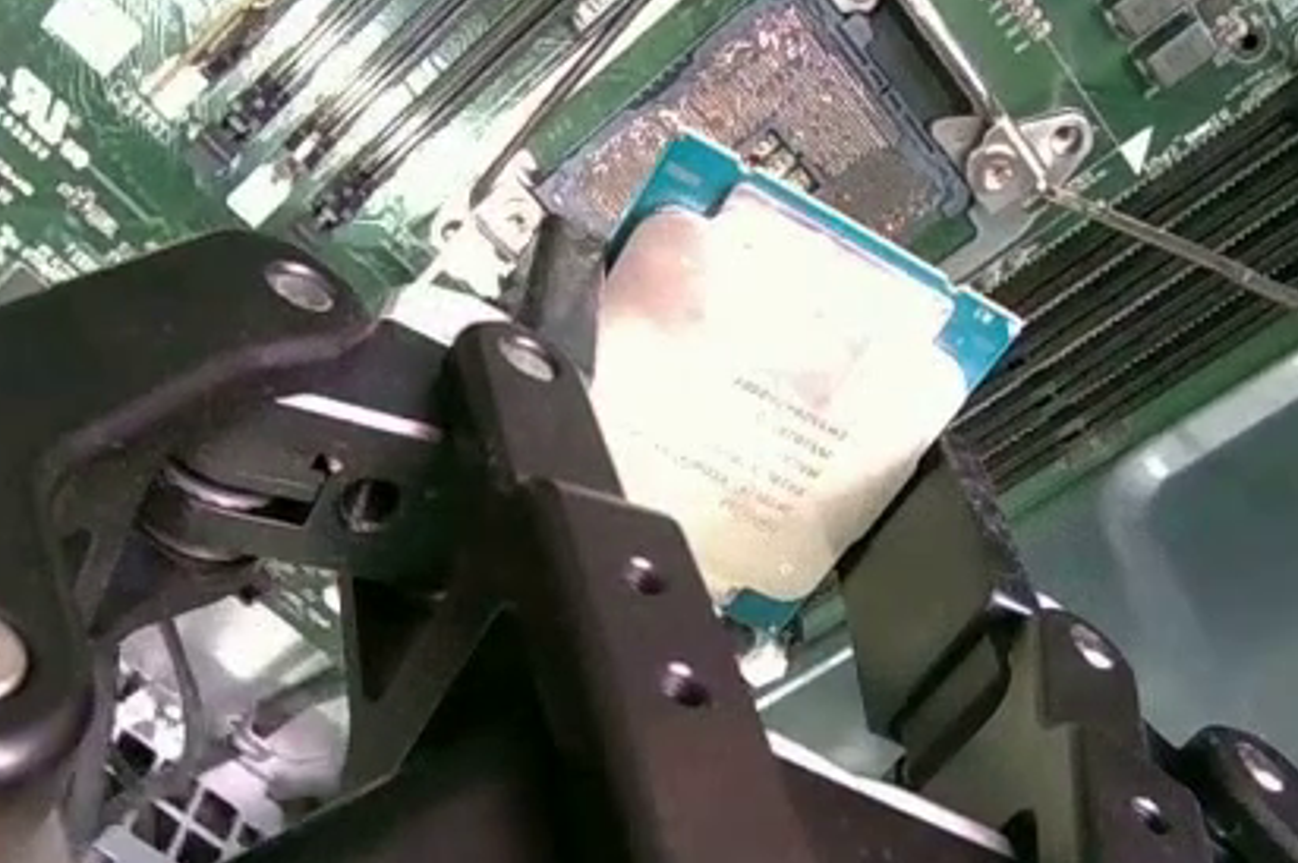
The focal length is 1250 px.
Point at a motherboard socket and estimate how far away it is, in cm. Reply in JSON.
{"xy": [798, 89], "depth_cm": 21.2}
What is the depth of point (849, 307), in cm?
14.3
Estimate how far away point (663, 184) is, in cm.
13.9
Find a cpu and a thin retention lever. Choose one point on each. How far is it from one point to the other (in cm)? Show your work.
Cpu: pixel (798, 401), depth ≈ 14.8 cm
Thin retention lever: pixel (1192, 247), depth ≈ 22.4 cm
Difference in the image plane ≈ 8.6 cm
Depth difference = 22.4 - 14.8 = 7.6 cm
Straight-line distance = sqrt(difference in the image plane^2 + depth difference^2) = sqrt(8.6^2 + 7.6^2) = 11.5 cm
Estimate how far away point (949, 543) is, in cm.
14.3
